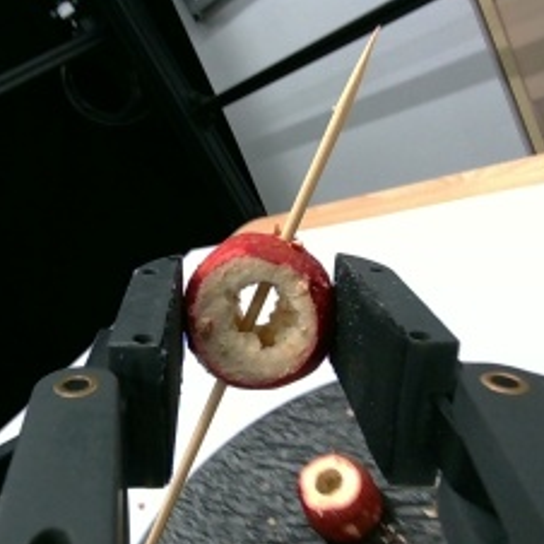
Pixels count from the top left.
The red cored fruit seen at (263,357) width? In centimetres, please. 2.5 centimetres
